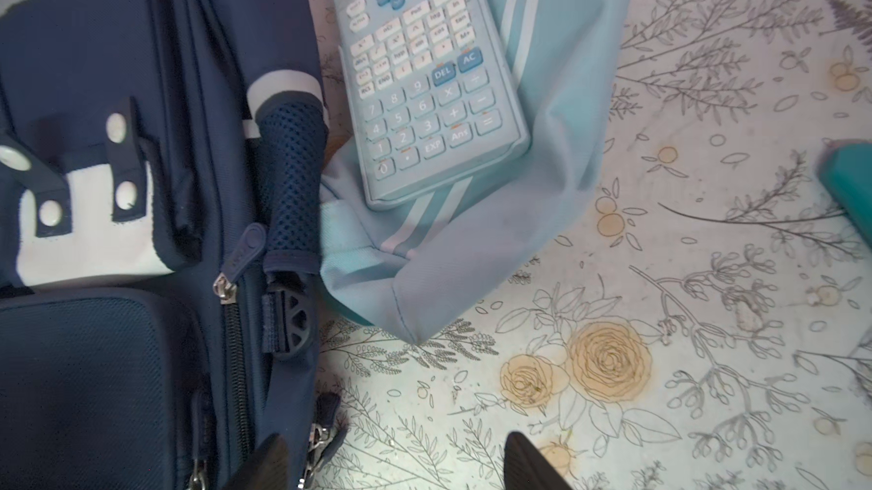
Vertical direction of the calculator from the bag at pixel (125, 233) in the frame: up
Horizontal move in the image needed to bring the calculator to the bag at pixel (125, 233): left.
